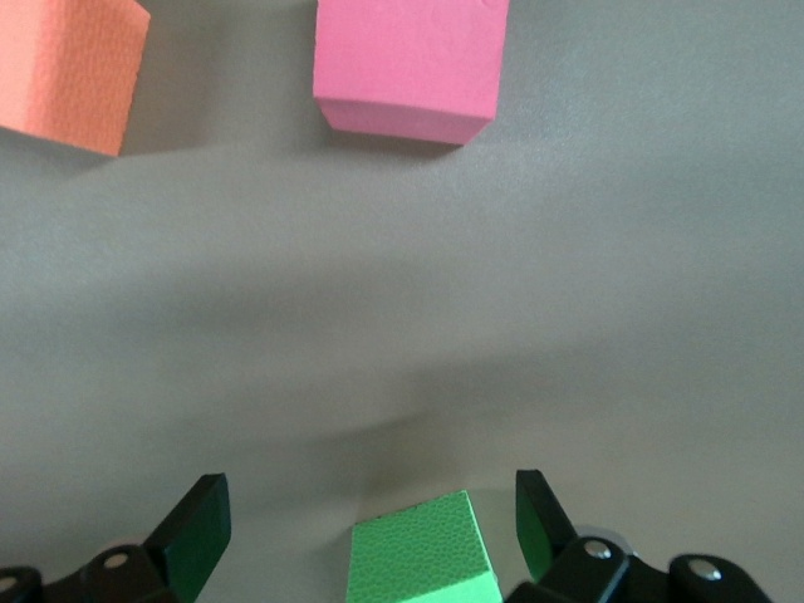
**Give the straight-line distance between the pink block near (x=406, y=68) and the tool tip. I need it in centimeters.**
Roughly 13.5cm.

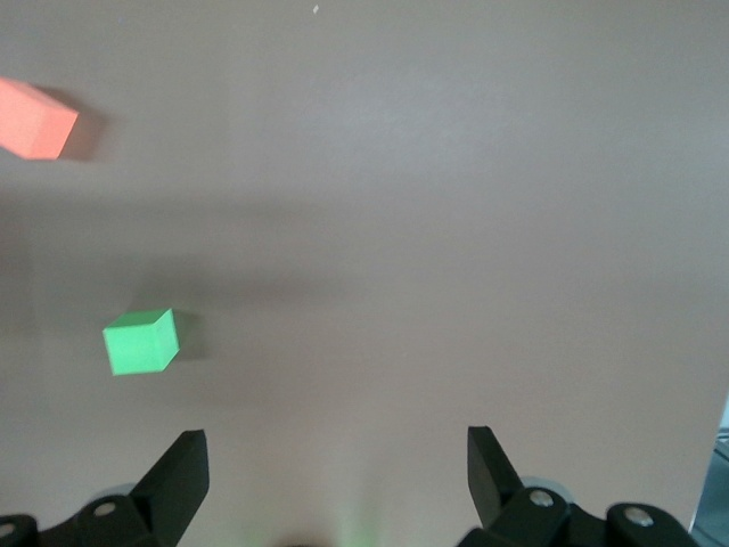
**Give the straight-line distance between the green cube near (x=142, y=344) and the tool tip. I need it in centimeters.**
Roughly 44.9cm.

